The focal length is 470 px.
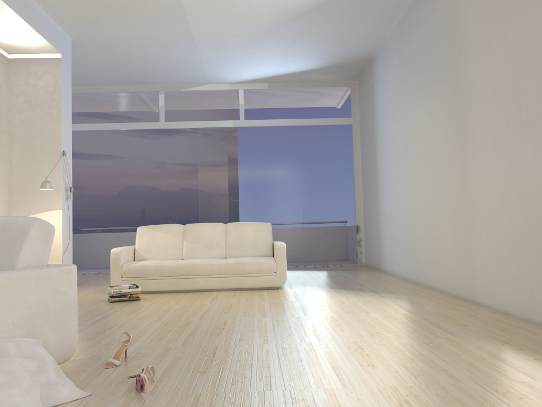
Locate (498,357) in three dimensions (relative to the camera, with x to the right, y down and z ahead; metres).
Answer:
(1.25, 0.85, 2.59)

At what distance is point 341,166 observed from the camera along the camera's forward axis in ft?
29.8

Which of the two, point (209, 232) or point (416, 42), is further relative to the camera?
point (209, 232)

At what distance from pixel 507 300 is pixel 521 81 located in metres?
1.73

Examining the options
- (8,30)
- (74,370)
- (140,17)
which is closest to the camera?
(74,370)

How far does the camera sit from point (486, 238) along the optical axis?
4143 millimetres

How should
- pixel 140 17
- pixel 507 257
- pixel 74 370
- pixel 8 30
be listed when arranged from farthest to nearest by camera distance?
1. pixel 140 17
2. pixel 8 30
3. pixel 507 257
4. pixel 74 370

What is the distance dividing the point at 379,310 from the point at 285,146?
5.38m

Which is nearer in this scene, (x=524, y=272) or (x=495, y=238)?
(x=524, y=272)

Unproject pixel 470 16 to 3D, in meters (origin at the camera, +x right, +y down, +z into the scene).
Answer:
(1.84, -1.73, 4.33)

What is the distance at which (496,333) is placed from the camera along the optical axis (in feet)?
10.4

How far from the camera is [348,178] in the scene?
9.08 meters

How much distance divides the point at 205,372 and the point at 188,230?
4084mm

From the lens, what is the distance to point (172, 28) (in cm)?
655

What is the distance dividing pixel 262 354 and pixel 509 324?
74.8 inches

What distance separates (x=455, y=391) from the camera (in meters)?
2.08

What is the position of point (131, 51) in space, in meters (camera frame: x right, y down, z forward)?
(-2.18, -2.37, 7.32)

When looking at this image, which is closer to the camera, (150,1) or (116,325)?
(116,325)

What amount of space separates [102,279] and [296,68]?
16.1ft

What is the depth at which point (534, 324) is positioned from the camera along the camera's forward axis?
3.41 m

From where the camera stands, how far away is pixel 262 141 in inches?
357

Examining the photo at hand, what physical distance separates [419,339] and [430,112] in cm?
317

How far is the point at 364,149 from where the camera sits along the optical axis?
343 inches
